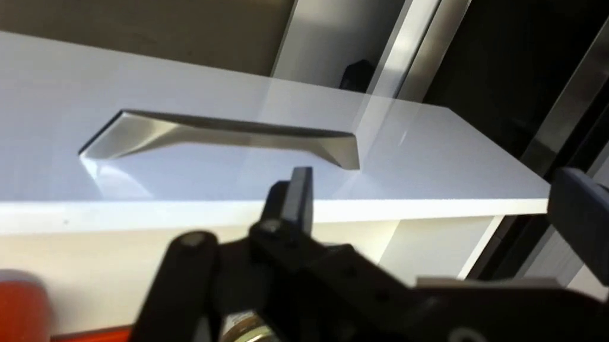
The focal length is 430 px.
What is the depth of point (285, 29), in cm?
106.2
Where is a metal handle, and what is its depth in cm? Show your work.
Position in the image: (222, 134)
Edges: (96, 134), (356, 144)
Span in the image = sqrt((356 - 96)**2 + (144 - 134)**2) = 260 px
Actual span ~ 15.8 cm
Depth = focal length * actual span / span in the image = 430 * 15.8 / 260 = 26.1 cm
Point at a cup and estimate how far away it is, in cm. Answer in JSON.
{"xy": [2, 313], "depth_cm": 32.8}
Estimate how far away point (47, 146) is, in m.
0.22
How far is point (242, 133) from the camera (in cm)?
26.9
